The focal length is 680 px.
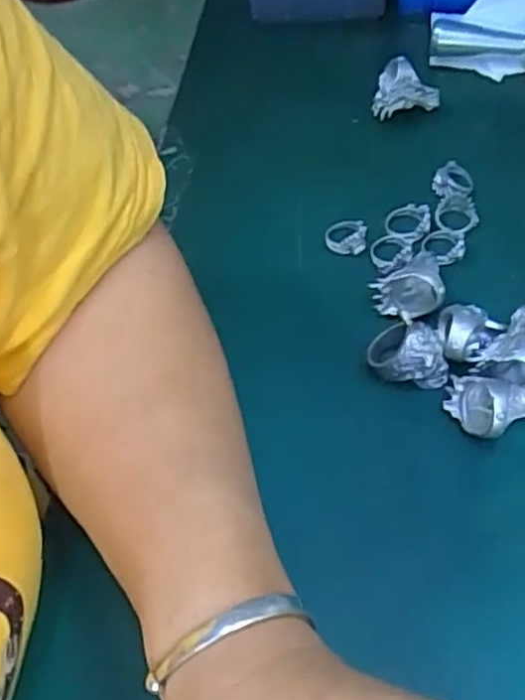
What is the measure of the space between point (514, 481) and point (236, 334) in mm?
144

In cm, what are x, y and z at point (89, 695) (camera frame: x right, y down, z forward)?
(-6.4, 12.9, 25.2)

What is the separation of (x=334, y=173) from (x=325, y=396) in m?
0.148

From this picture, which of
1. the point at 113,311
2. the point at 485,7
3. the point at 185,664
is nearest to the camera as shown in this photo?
the point at 185,664

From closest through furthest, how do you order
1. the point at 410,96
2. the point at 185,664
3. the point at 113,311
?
the point at 185,664 → the point at 113,311 → the point at 410,96

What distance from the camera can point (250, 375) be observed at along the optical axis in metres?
0.316

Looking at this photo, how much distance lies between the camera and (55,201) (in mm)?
217

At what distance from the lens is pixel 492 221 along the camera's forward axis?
0.358m

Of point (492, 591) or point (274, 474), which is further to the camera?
point (274, 474)

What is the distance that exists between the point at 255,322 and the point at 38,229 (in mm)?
137

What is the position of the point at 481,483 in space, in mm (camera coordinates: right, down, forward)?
(93, 56, 277)

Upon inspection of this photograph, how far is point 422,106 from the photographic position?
0.404m

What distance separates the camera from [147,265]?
26.8 cm

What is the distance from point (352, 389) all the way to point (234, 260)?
3.89 inches

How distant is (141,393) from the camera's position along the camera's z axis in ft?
0.780

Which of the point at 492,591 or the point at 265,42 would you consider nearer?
the point at 492,591

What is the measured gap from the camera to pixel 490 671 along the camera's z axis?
9.38 inches

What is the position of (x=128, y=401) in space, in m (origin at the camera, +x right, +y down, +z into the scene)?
(-0.044, 0.018, 0.235)

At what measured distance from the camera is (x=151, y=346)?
249mm

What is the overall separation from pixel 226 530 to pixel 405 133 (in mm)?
285

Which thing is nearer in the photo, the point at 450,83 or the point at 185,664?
the point at 185,664

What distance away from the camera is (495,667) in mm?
239

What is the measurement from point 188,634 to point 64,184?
139 mm
